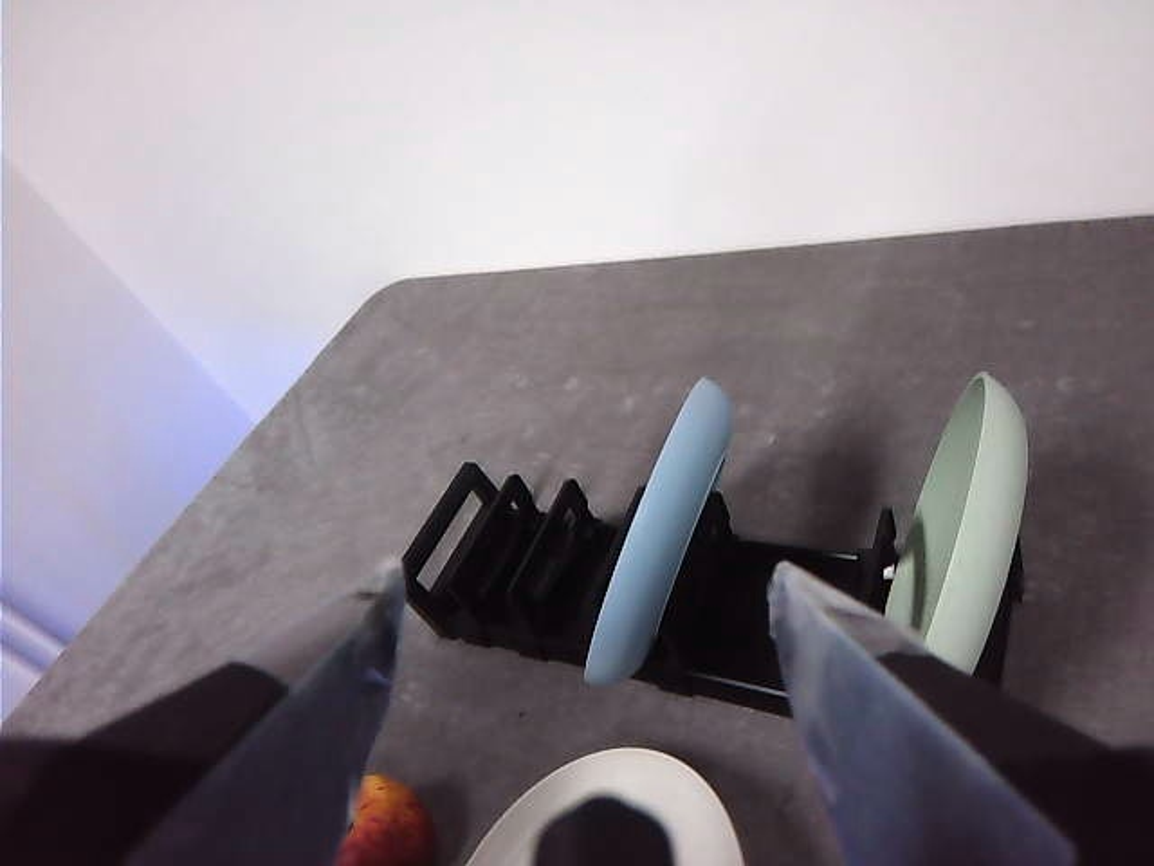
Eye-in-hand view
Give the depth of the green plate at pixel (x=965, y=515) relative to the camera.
About 32 cm from the camera.
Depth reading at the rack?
The camera is 61 cm from the rack.
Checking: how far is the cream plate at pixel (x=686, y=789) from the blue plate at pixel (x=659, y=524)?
Approximately 17 cm.
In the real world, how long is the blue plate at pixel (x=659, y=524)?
My estimate is 18 cm.
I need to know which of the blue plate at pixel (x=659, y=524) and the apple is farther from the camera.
The apple is the farther one.
